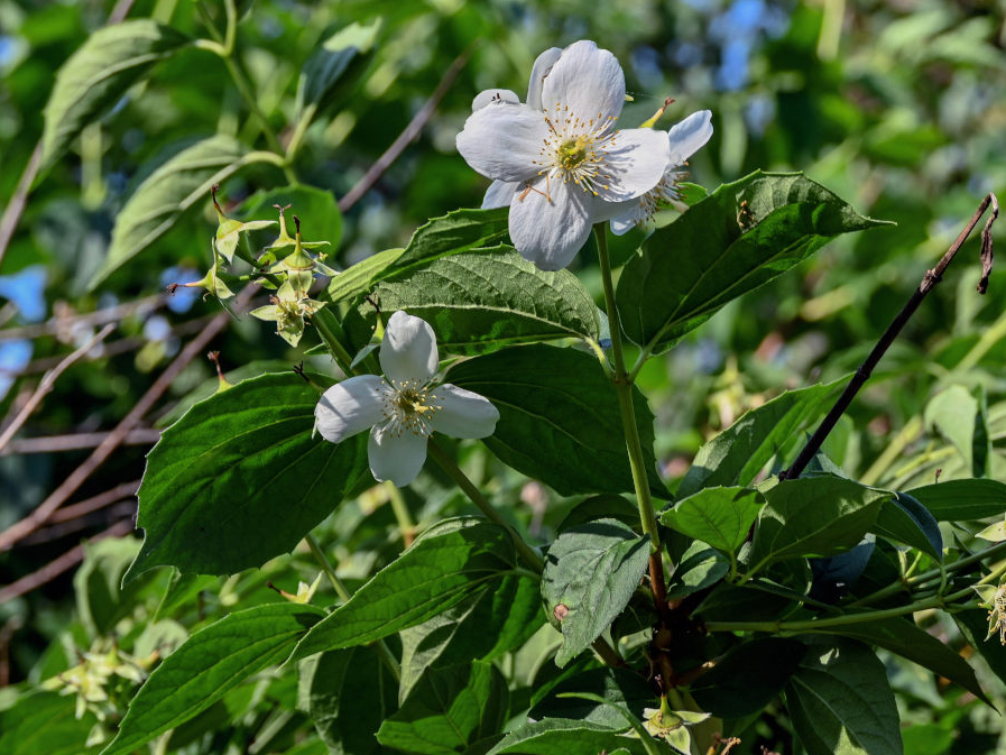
Operator: What's the white flower at (563,153)'s width?
Robot: That'd be about 4 cm.
Operator: How far is the green stem at (625,396) from me, looking through this camera?
Robot: It's about 32 cm away.
Operator: Find the depth of the dark brown stick at (898,327).
Robot: That's 31 cm.
